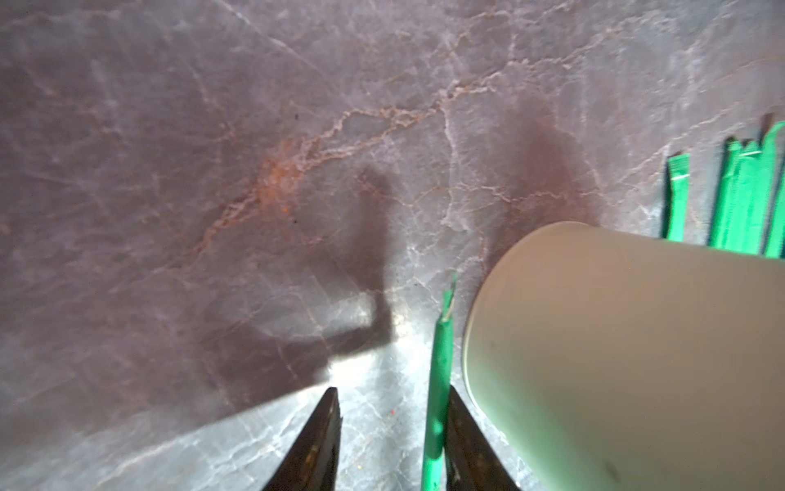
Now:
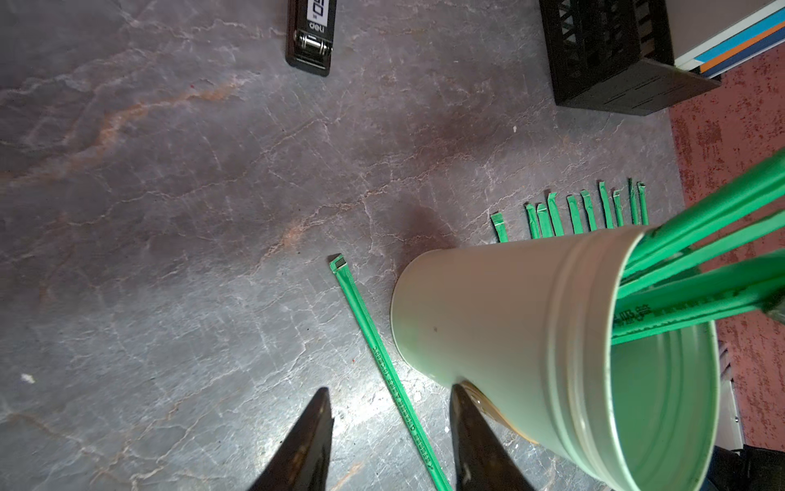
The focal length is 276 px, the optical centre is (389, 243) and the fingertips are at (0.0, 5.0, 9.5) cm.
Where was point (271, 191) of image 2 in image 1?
[222, 60]
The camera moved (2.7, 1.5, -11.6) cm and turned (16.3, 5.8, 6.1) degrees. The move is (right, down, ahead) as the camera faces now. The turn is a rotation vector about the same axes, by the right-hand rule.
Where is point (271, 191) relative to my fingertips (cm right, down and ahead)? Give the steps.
Same point in image 1: (222, 60)
Lens distortion: small
Without the rotation = (222, 60) rotated by (-16.3, -5.8, -6.1) degrees = (192, 167)
Shift in x = 192 - 271 = -79 px
Pixels from centre = 192 - 389 = -197 px
Depth = (focal length * move right - pixels from centre * move ahead) / shift = (276 * 2.7 - (-197) * (-11.6)) / (-79) = (745.2 - 2285.2) / (-79) = -1540 / (-79) = 19.5 cm
Right of the camera ≈ -8.3 cm
Down from the camera ≈ -3.4 cm
Offset = (right, down, depth) - fingertips = (-8.3, -3.4, 19.5) - (0.0, 5.0, 9.5) = (-8.3, -8.4, 10.0) cm
Would closing now pinch that exact spot? no
